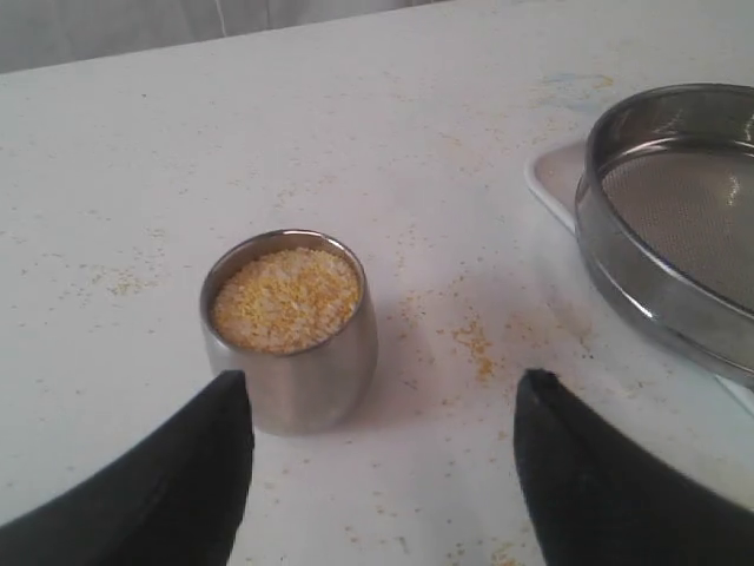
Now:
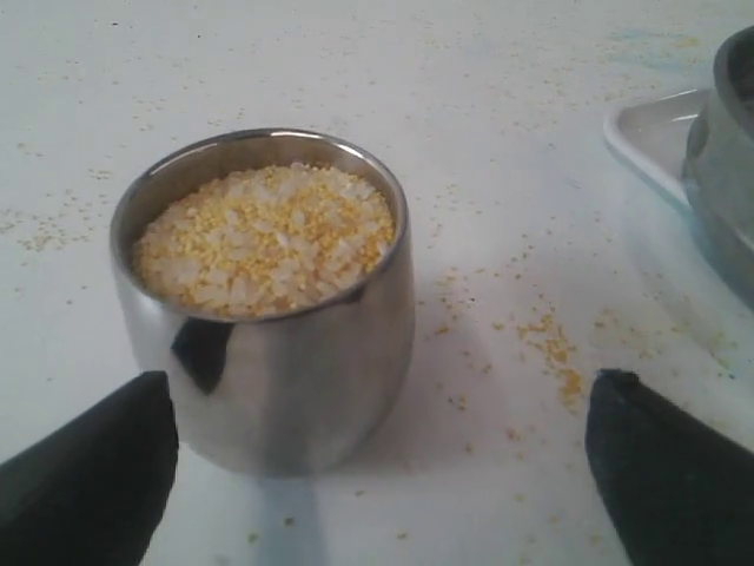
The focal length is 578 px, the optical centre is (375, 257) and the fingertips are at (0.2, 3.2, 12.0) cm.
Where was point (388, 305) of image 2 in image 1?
[358, 339]
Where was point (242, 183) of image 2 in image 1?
[268, 266]
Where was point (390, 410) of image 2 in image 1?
[366, 392]
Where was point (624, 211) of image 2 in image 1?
[535, 238]
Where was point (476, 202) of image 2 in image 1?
[429, 237]
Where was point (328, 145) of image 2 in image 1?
[318, 238]
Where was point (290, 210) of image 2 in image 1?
[298, 285]
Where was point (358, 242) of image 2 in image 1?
[338, 303]
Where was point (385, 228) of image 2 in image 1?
[354, 292]
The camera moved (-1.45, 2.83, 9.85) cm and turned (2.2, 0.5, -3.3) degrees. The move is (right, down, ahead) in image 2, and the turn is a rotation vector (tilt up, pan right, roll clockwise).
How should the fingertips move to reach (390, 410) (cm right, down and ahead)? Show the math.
In image 1: (366, 392)
Lens distortion: small
Corrected for the turn = (366, 392) rotated by (-2.2, -0.5, 3.3) degrees = (352, 415)
Parallax in x = 352 − 390 = -38 px
Pixels from centre = 352 − 375 = -23 px
Depth = (focal length × move right − pixels from centre × move ahead) ÷ parallax = (578 × (-1.45) − (-23) × 9.85) ÷ (-38) = (-838.1 − (-226.55)) ÷ (-38) = -611.55 ÷ (-38) = 16.1 cm
Right of the camera = (x − centre x) × depth ÷ focal length = (390 − 375) × 16.1 ÷ 578 = 0.4 cm
Down from the camera = (y − centre y) × depth ÷ focal length = (410 − 257) × 16.1 ÷ 578 = 4.3 cm
From the fingertips = (right, down, depth) − fingertips = (0.4, 4.3, 16.1) − (0.2, 3.2, 12.0) = (0.2, 1.1, 4.1) cm
Between the fingers? no
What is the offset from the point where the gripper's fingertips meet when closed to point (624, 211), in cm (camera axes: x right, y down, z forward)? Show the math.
In image 1: (535, 238)
Lens distortion: small
Corrected for the turn = (535, 238) rotated by (-2.2, -0.5, 3.3) degrees = (530, 269)
Parallax in x = 530 − 624 = -94 px
Pixels from centre = 530 − 375 = 155 px
Depth = (focal length × move right − pixels from centre × move ahead) ÷ parallax = (578 × (-1.45) − 155 × 9.85) ÷ (-94) = (-838.1 − 1526.75) ÷ (-94) = -2364.85 ÷ (-94) = 25.2 cm
Right of the camera = (x − centre x) × depth ÷ focal length = (624 − 375) × 25.2 ÷ 578 = 10.9 cm
Down from the camera = (y − centre y) × depth ÷ focal length = (211 − 257) × 25.2 ÷ 578 = -2.0 cm
From the fingertips = (right, down, depth) − fingertips = (10.9, -2.0, 25.2) − (0.2, 3.2, 12.0) = (10.7, -5.2, 13.2) cm
Between the fingers? no
